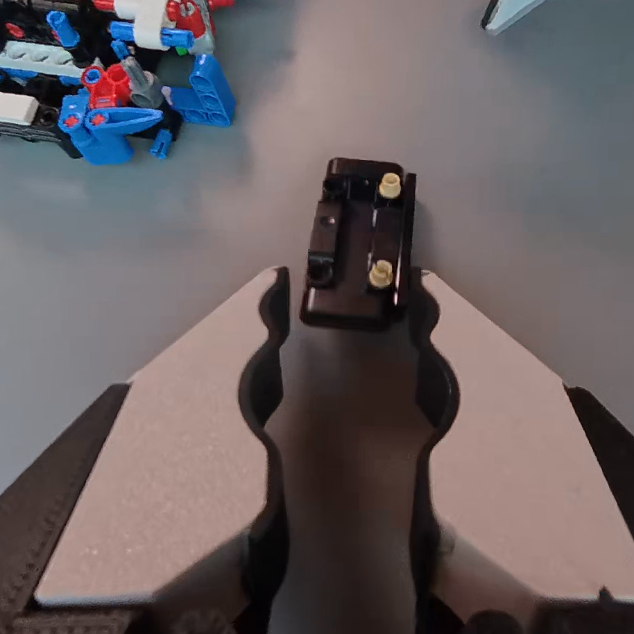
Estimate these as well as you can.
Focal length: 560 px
<question>How long would a straight line from pixel (521,449) to pixel (354,617) be?
[A] 79 millimeters
[B] 43 millimeters</question>
<answer>A</answer>
<question>Along the viewing direction, how far away is pixel (354,617)?
[A] 135 millimeters
[B] 73 millimeters
[C] 39 millimeters</question>
<answer>A</answer>
<question>Can you tell how far pixel (363,92) is from the camera?
[A] 187 millimeters
[B] 617 millimeters
[C] 103 millimeters
[D] 340 millimeters</question>
<answer>A</answer>
